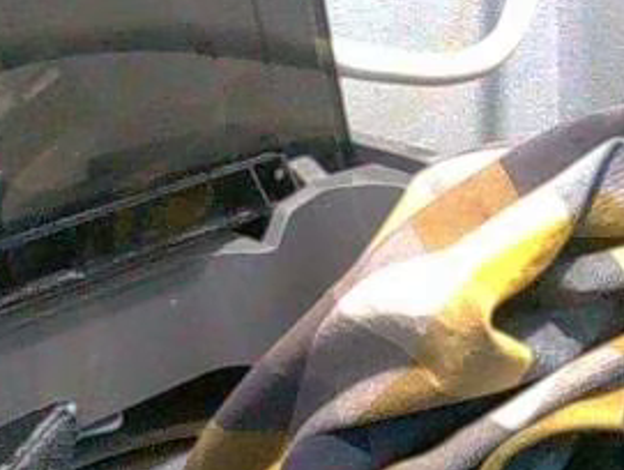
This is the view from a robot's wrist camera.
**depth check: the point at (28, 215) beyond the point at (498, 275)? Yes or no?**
Yes.

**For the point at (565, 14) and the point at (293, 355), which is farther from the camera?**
The point at (565, 14).

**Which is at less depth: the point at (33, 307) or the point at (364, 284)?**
The point at (364, 284).

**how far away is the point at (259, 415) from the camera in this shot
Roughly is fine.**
33 cm.

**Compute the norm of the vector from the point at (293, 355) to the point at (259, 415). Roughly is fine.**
3 cm.

